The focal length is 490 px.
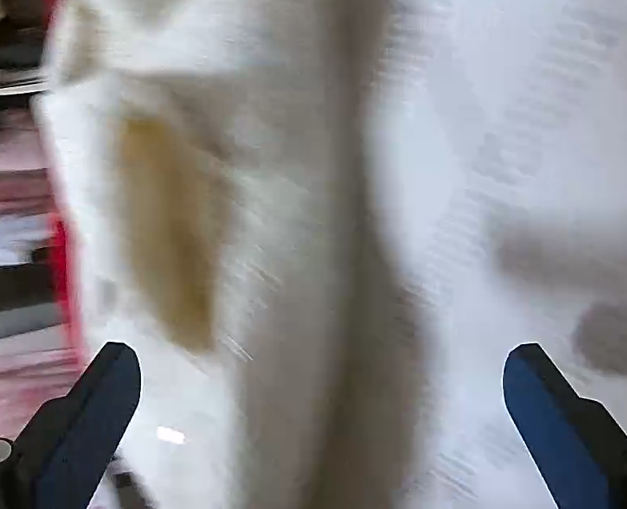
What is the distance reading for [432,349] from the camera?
172 mm

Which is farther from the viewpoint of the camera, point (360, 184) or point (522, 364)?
point (360, 184)

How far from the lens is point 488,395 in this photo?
0.16 meters

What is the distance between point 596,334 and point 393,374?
9.0 centimetres

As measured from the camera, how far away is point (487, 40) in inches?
4.68

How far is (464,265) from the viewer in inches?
5.91

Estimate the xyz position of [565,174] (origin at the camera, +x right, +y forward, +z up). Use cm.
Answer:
(6.5, 11.4, 1.9)

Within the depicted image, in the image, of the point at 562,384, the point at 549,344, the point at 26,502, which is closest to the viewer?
the point at 26,502

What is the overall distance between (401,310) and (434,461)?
6.8cm

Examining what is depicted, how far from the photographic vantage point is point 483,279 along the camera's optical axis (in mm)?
146

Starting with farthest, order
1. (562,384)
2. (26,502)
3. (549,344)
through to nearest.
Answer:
(549,344)
(562,384)
(26,502)

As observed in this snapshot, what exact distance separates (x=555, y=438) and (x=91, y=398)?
90 mm

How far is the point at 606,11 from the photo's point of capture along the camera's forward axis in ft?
0.29

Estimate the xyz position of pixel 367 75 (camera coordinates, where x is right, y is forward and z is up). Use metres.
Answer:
(0.019, 0.159, 0.061)

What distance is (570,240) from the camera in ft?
0.39

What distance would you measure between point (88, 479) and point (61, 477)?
0.01 m

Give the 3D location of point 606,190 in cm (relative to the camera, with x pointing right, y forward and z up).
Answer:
(7.2, 10.5, 1.4)

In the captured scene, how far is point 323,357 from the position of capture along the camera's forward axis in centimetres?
19.3

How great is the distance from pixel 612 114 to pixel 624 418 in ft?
0.28

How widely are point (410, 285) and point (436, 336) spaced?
0.068 ft

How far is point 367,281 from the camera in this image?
0.615 feet

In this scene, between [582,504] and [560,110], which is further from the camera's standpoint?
[560,110]

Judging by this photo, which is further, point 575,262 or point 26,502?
point 575,262
